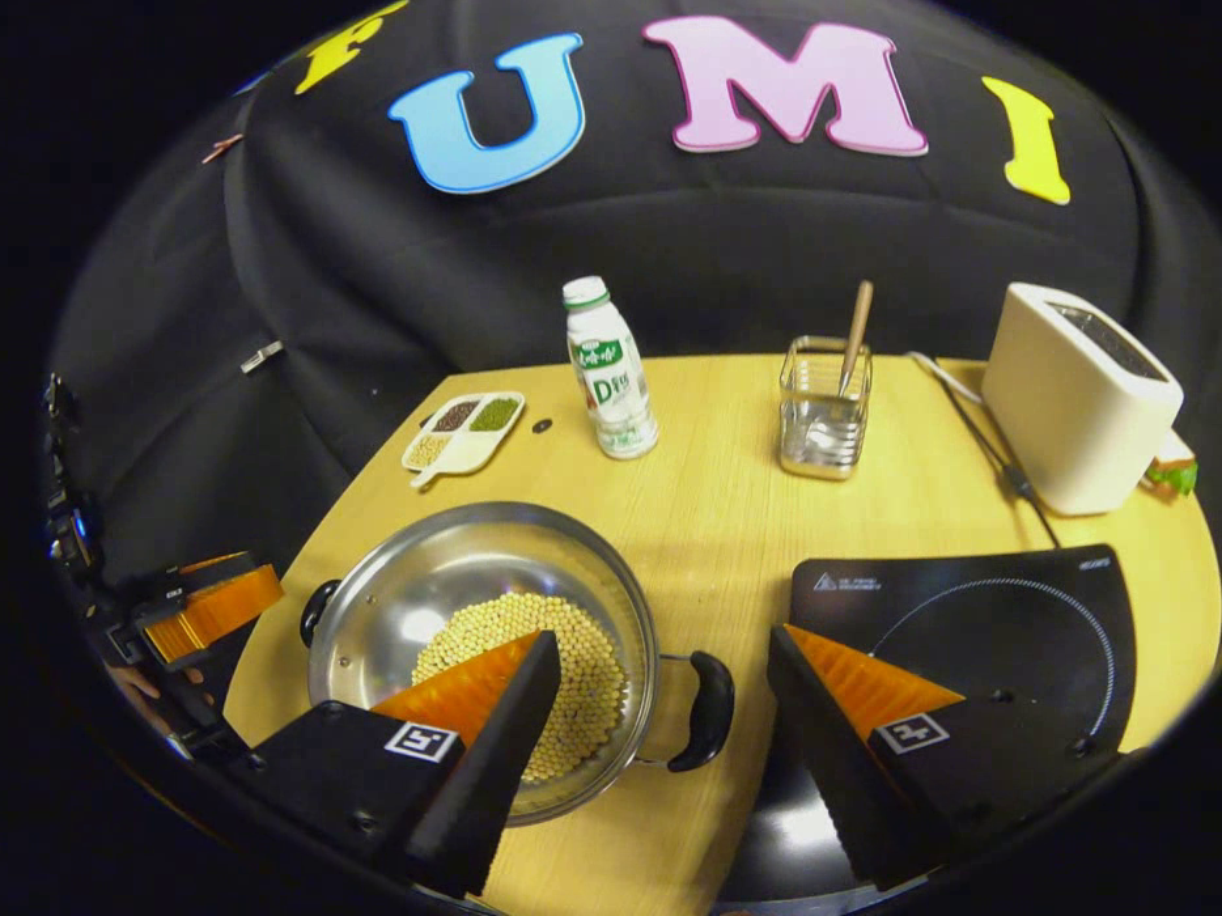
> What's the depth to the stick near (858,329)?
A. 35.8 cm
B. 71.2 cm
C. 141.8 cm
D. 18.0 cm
A
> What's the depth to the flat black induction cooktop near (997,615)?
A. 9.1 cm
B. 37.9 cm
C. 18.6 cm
C
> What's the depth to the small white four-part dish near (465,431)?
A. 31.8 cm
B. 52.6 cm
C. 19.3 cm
B
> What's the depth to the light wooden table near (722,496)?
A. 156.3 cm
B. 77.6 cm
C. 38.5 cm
C
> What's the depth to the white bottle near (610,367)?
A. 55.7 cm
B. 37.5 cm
B
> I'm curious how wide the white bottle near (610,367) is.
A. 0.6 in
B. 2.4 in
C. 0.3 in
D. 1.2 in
B
